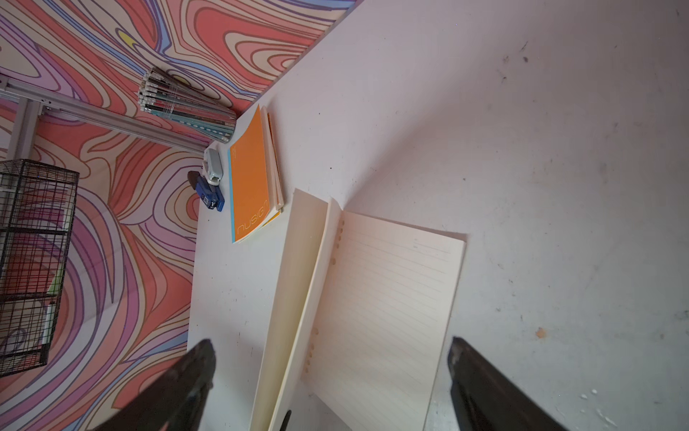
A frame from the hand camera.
How far forward along the tool axis does the notebook at pixel (x=369, y=274) sit relative to the gripper's fingertips, in centimeters? Use a full sentence.
The gripper's remaining advance to be level with the notebook at pixel (x=369, y=274) is 15.5 centimetres.
Which way must you shift to be aligned with the notebook at pixel (x=369, y=274): left or right? Use a full sentence.
The notebook at pixel (x=369, y=274) lies to the gripper's right.
